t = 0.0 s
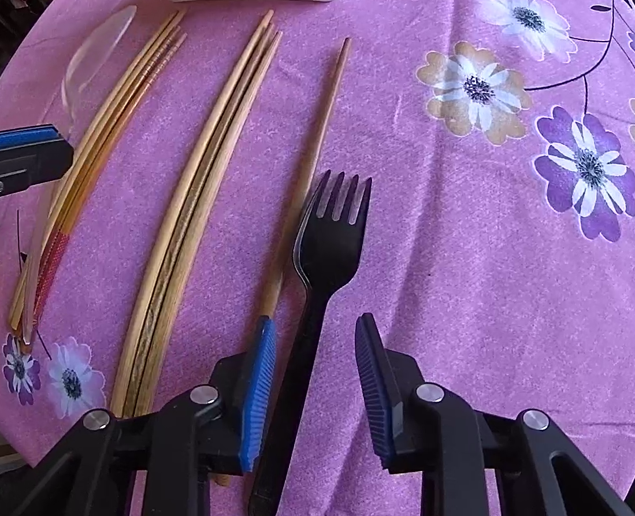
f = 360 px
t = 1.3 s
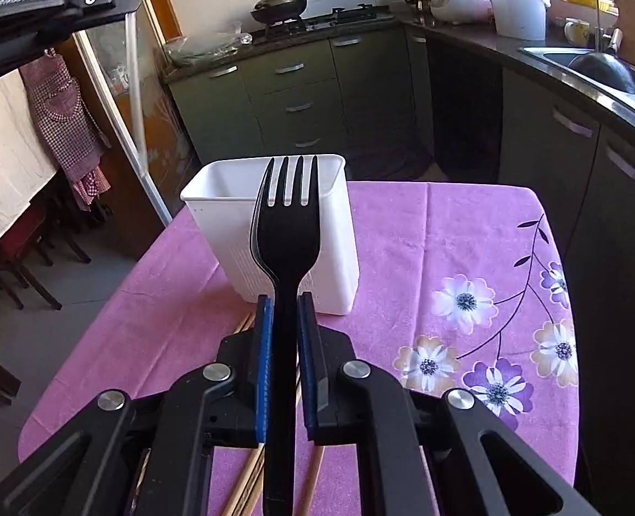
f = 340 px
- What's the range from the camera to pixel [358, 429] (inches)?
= 2.9
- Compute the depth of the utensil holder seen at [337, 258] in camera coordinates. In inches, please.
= 11.3
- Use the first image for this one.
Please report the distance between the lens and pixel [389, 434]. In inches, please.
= 2.9
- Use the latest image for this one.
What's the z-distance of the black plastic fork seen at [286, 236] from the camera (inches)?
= 5.0
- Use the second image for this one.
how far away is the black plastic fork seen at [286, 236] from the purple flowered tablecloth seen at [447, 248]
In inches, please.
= 12.2
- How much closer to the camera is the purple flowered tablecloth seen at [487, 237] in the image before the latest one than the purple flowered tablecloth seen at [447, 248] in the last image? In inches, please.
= 9.6
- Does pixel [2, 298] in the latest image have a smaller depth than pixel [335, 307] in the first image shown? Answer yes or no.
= no
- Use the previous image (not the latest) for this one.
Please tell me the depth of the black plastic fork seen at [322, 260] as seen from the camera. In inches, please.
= 5.5
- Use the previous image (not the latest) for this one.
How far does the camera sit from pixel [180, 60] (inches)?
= 7.1
